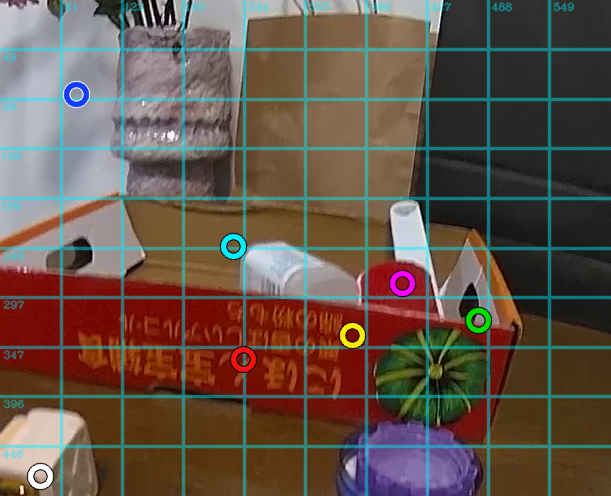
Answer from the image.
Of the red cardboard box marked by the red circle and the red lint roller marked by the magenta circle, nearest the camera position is the red cardboard box.
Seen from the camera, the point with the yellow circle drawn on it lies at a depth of 28.4 cm.
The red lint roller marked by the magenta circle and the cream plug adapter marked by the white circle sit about 25.7 cm from each other.
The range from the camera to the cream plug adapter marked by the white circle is 18.1 cm.
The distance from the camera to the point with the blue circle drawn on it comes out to 75.3 cm.
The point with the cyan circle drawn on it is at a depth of 52.6 cm.
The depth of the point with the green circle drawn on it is 34.7 cm.
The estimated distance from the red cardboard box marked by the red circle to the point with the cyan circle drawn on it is 23.8 cm.
